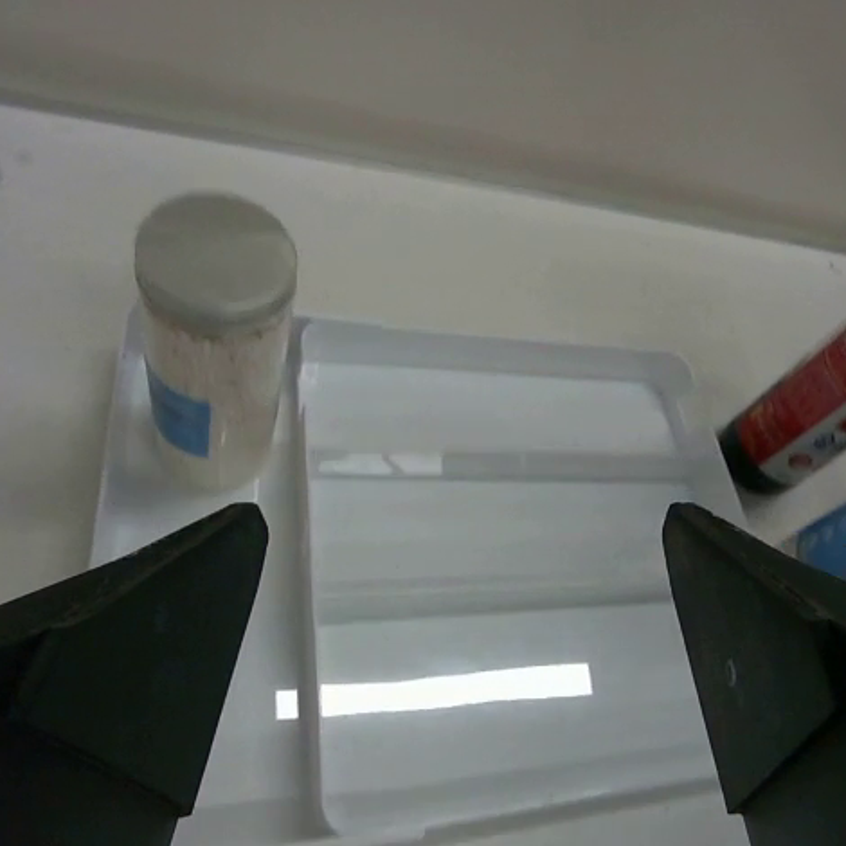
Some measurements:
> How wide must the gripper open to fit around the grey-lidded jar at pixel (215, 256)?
5.4 cm wide.
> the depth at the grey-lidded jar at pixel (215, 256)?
25.8 cm or so.
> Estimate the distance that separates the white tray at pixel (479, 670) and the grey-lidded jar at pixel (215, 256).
It's about 23.7 cm.
